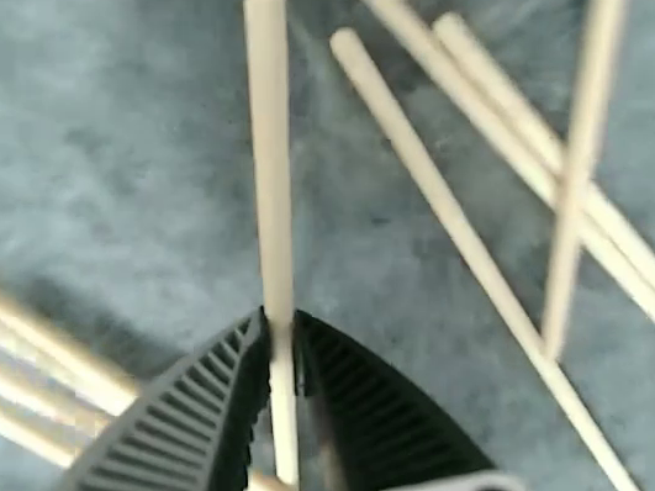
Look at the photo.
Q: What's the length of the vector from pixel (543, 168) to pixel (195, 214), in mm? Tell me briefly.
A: They're about 80 mm apart.
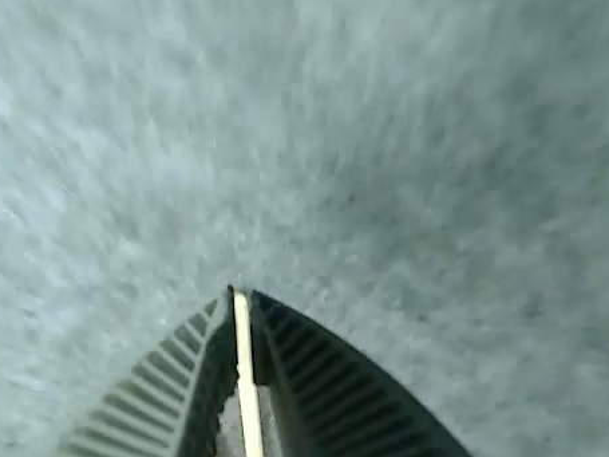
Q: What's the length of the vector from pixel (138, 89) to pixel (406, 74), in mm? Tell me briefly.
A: They're about 60 mm apart.
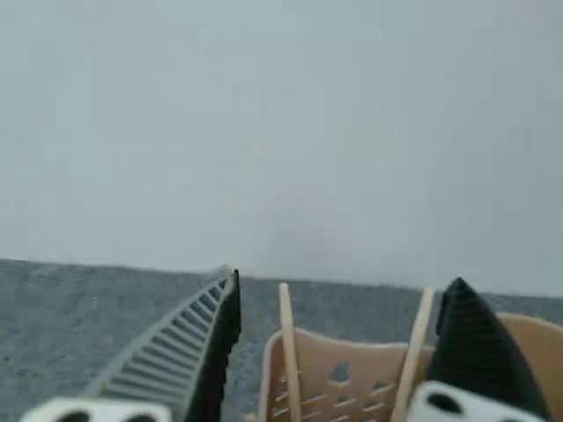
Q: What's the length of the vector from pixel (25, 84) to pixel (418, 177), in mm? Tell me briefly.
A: They're about 359 mm apart.
